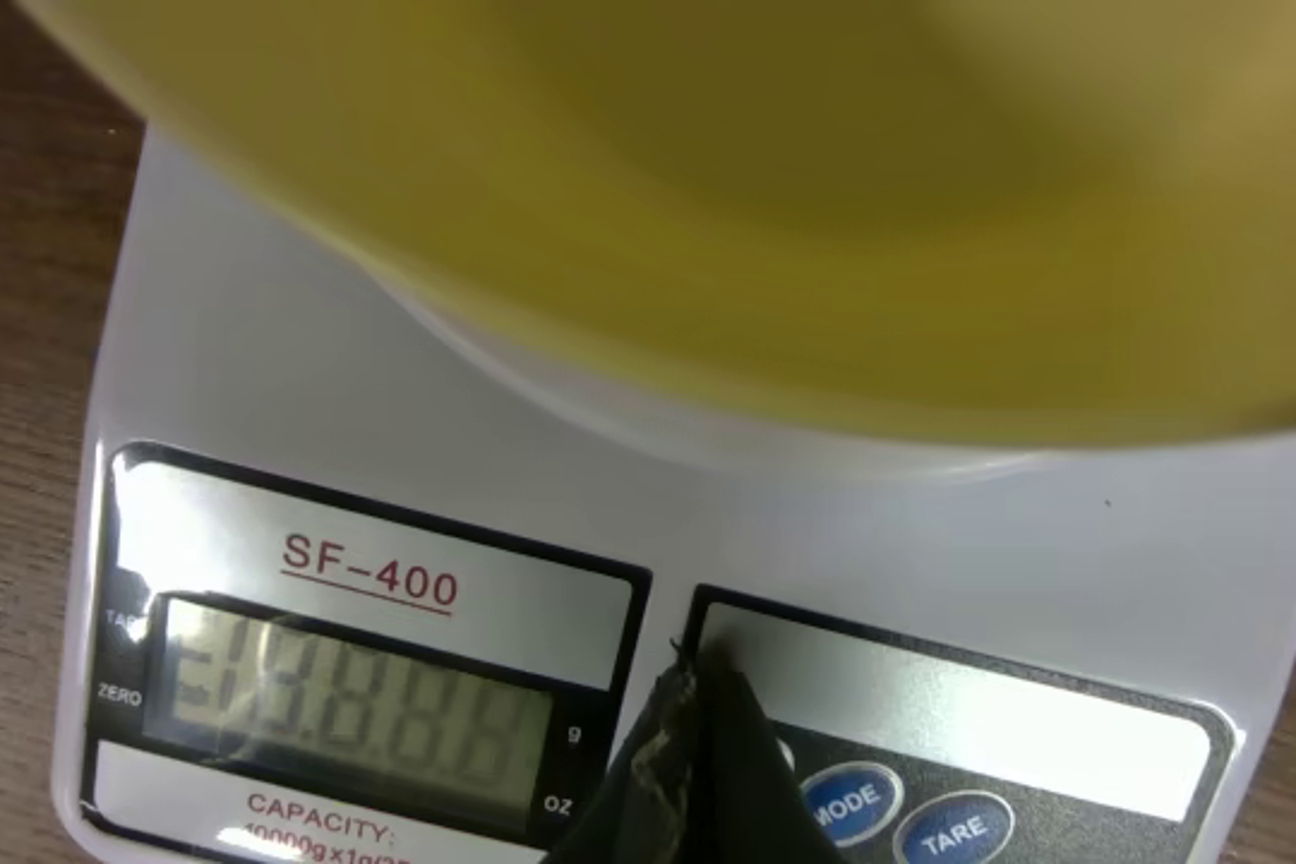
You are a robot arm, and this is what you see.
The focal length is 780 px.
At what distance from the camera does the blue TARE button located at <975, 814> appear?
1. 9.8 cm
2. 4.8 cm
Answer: 1.
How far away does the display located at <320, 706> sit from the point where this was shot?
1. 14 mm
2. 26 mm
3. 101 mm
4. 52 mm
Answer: 3.
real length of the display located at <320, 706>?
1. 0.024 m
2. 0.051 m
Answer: 2.
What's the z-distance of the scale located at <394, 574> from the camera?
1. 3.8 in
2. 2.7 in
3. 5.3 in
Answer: 1.
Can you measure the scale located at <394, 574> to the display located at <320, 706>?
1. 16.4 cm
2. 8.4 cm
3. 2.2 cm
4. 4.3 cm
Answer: 3.
